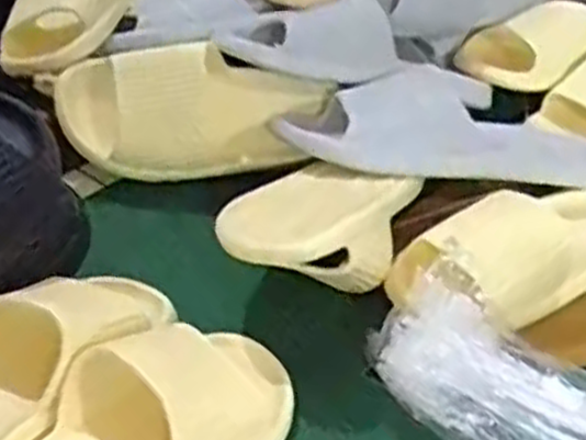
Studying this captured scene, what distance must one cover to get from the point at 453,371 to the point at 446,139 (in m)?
0.25

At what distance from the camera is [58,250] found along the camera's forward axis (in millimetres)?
661

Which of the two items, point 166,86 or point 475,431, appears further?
point 166,86

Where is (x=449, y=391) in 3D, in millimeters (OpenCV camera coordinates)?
(94, 103, 530)

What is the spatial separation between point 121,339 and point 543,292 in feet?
0.97

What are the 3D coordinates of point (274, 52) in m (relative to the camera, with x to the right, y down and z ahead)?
(-0.017, -0.141, 0.774)

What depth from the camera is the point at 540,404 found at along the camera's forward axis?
526 mm

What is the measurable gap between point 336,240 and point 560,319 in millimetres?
212

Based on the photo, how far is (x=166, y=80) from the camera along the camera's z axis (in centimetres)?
71.4

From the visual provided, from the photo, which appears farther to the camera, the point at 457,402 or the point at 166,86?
the point at 166,86

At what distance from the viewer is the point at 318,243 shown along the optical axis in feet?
1.75

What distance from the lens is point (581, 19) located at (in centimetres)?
92.3

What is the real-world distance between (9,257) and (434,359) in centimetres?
30.0

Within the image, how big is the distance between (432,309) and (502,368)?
0.175 ft

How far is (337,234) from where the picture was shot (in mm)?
542

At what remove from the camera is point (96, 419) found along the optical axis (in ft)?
1.69

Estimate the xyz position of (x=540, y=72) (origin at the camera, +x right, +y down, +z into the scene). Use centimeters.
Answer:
(23.0, -13.5, 87.0)

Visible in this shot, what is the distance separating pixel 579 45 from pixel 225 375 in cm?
56.4

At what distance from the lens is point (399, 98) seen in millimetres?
722

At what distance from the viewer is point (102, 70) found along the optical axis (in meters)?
0.76
